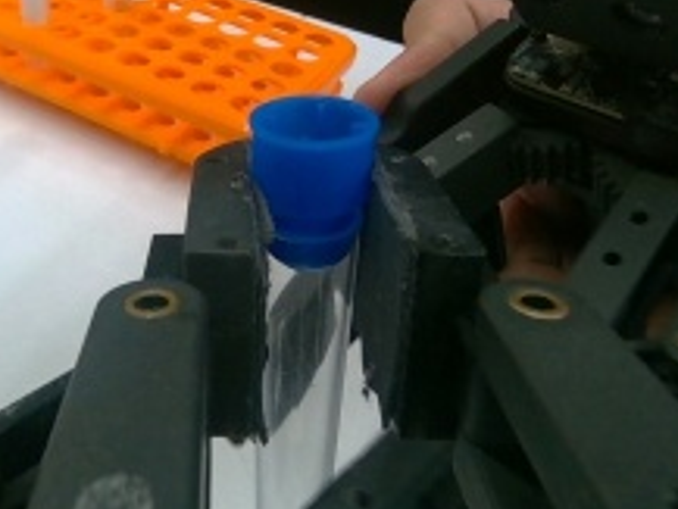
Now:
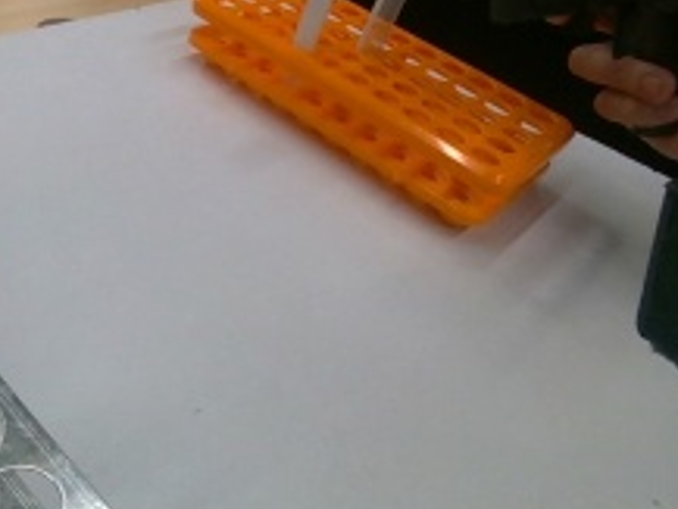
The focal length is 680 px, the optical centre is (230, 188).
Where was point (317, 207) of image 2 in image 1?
[78, 205]
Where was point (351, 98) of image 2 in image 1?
[94, 70]
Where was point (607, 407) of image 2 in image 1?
hidden
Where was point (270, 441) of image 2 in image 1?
out of view
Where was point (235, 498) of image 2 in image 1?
out of view
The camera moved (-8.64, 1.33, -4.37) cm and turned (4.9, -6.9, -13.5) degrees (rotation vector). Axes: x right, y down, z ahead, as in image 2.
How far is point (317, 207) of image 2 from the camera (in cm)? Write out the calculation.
In image 1: (78, 205)
Lens distortion: small
With the camera's turn undone = (78, 205) rotated by (-4.9, 6.9, 13.5) degrees = (155, 236)
Shift in x = 155 − 317 = -162 px
Pixels from centre = 155 − 230 = -75 px
Depth = (focal length × move right − pixels from centre × move ahead) ÷ shift = (680 × (-8.64) − (-75) × (-4.37)) ÷ (-162) = (-5875.2 − 327.75) ÷ (-162) = -6202.95 ÷ (-162) = 38.3 cm
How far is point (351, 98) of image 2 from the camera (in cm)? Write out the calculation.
In image 1: (94, 70)
Lens distortion: small
With the camera's turn undone = (94, 70) rotated by (-4.9, 6.9, 13.5) degrees = (202, 112)
Shift in x = 202 − 351 = -149 px
Pixels from centre = 202 − 230 = -28 px
Depth = (focal length × move right − pixels from centre × move ahead) ÷ shift = (680 × (-8.64) − (-28) × (-4.37)) ÷ (-149) = (-5875.2 − 122.36) ÷ (-149) = -5997.56 ÷ (-149) = 40.3 cm
